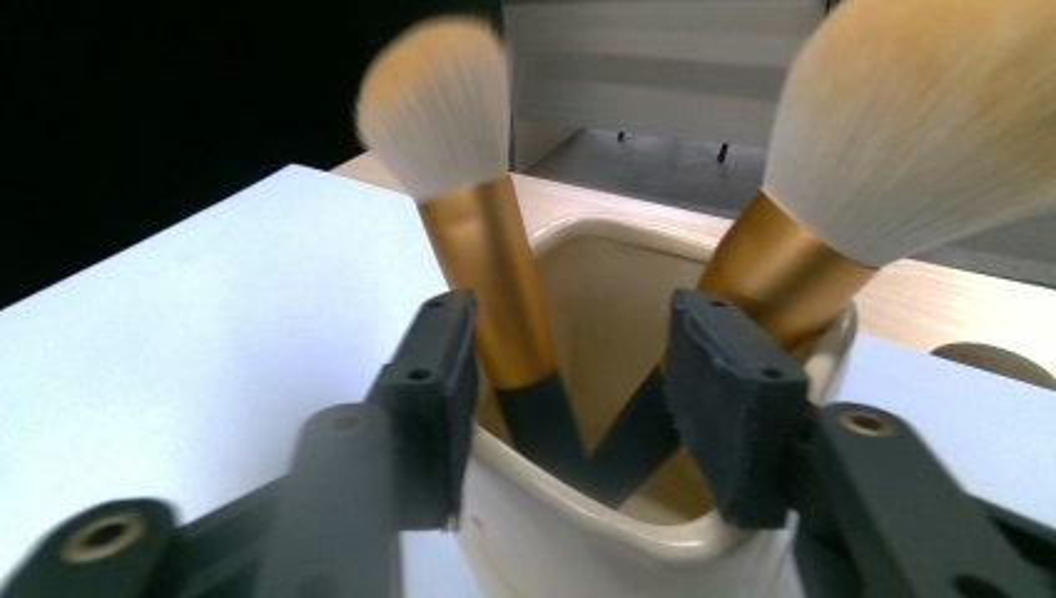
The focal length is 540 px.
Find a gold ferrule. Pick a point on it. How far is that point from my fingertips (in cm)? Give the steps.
Where the fingertips would meet: pixel (569, 329), depth ≈ 11.2 cm
Gold ferrule: pixel (474, 225), depth ≈ 11.7 cm
Forward = object depth - fingertip depth = 11.7 - 11.2 = 0.5 cm
Right of the fingertips ≈ -2.0 cm
Down from the fingertips ≈ -2.2 cm
Distance = sqrt(forward^2 + right^2 + down^2) = sqrt(0.5^2 + (-2.0)^2 + (-2.2)^2) = 3.0 cm
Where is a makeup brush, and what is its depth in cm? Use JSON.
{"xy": [434, 93], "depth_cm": 11.0}
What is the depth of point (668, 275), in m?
0.145
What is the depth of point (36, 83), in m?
0.894
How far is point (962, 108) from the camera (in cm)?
7.3
